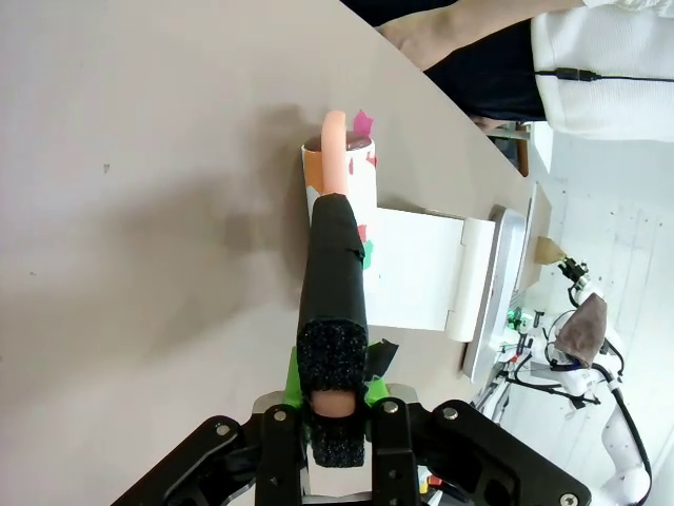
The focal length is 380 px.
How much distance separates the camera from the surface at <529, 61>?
44.8 centimetres.
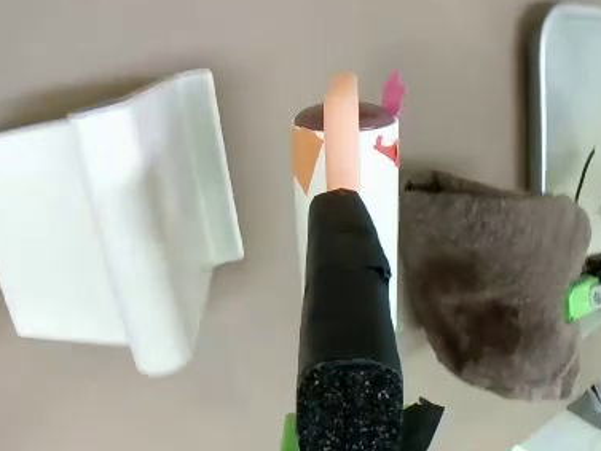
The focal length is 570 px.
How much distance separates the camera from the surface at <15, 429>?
28.7 centimetres.
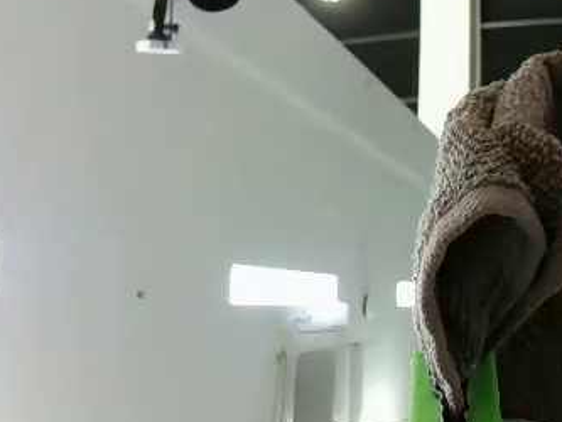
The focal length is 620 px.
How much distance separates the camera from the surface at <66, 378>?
187.7 centimetres.
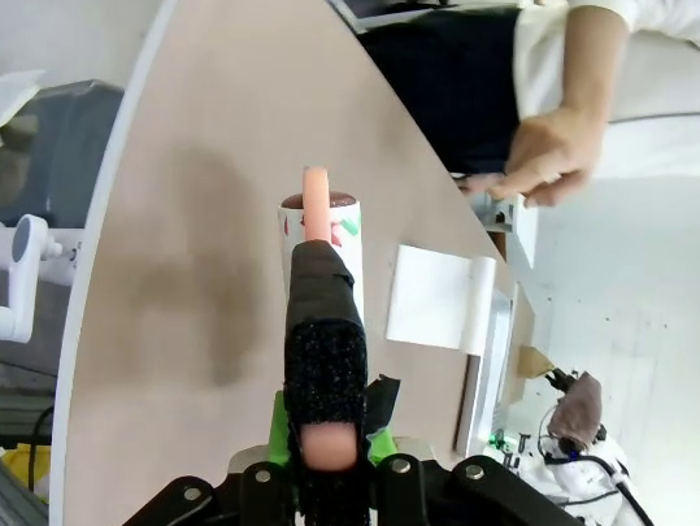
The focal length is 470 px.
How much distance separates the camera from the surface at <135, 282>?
21.4 centimetres.
